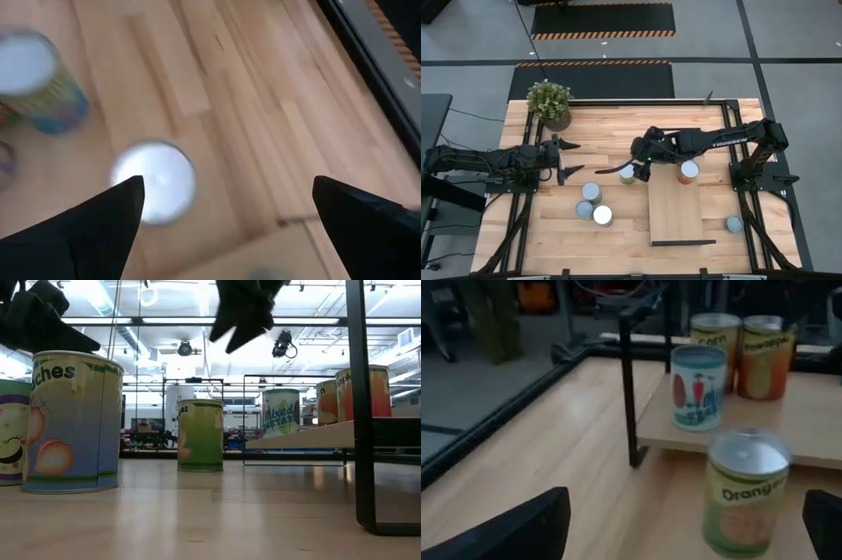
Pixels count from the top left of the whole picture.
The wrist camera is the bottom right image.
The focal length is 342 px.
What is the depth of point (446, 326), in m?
3.704
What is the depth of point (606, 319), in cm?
372.5
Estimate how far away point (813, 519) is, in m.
0.104
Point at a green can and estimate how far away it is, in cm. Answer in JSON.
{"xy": [747, 493], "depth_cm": 26.3}
